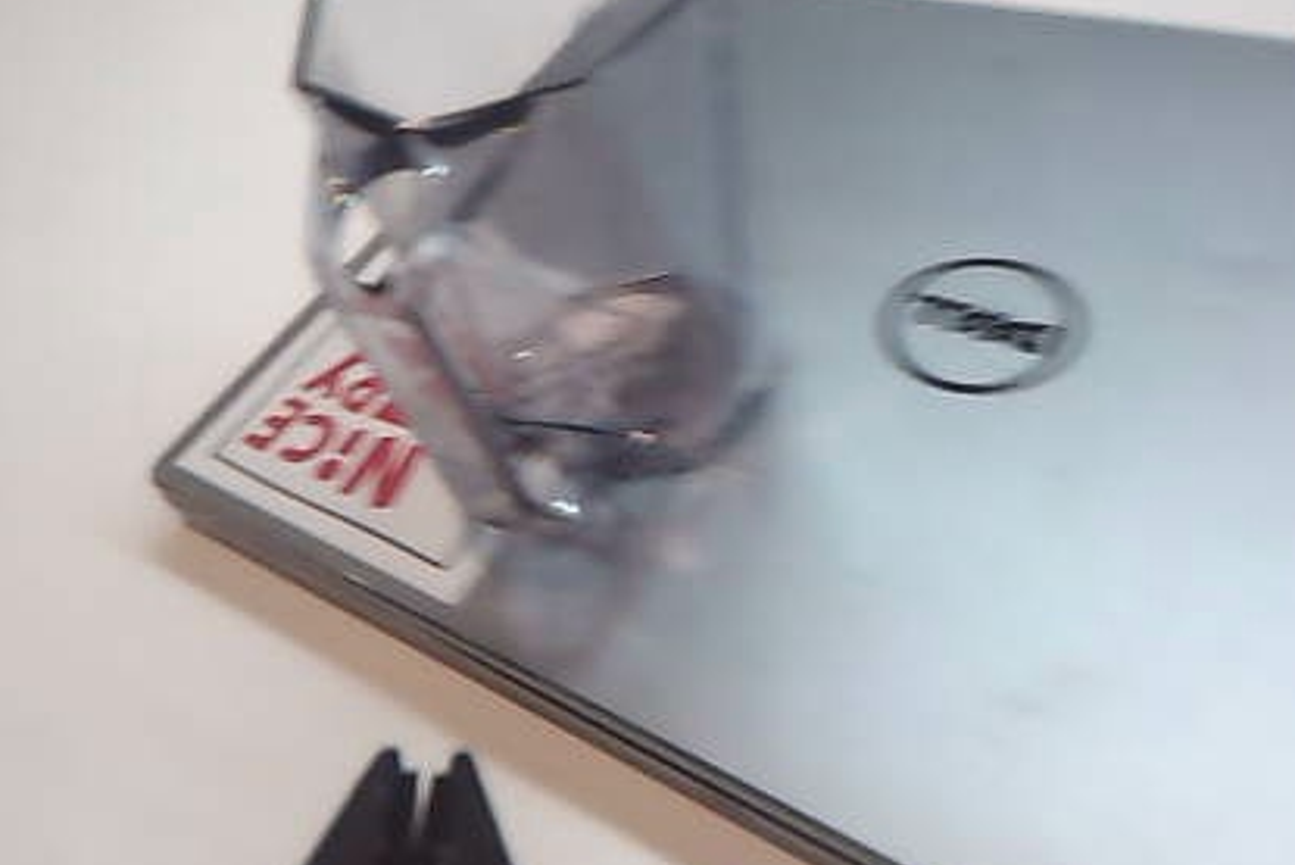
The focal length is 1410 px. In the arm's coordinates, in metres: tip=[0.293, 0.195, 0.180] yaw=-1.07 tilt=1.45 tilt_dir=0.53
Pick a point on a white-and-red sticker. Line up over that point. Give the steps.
White-and-red sticker: at (344, 435)
Going straight down, the gripper lands: below the image
Offset right in the image ≈ -0.079 m
Offset up in the image ≈ 0.180 m
Image right, in the arm's axes = (cos(yaw), sin(yaw)) = (cos(-1.07), sin(-1.07)) = (0.480, -0.877)
Image up, in the arm's axes = (-sin(yaw), cos(yaw)) = (0.877, 0.480)
Move = offset right × image right + offset up × image up = -0.079 × (0.480, -0.877) + 0.180 × (0.877, 0.480) = (0.120, 0.156) m
Target = tip + move = (0.293, 0.195) + (0.120, 0.156) = (0.413, 0.351) m
Length of the move = √(0.120² + 0.156²) = 0.197 m
Lined up before moving (within 0.02 m)? 0.197 ≥ 0.02, so no
